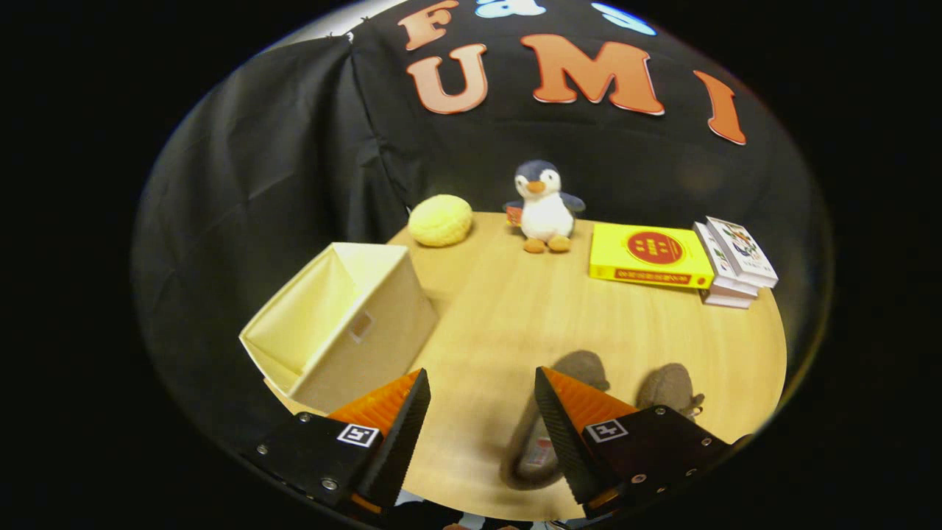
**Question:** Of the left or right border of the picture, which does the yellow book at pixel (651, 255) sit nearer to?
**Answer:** right

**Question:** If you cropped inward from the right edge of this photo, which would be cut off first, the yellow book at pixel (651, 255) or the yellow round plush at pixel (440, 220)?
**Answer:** the yellow book

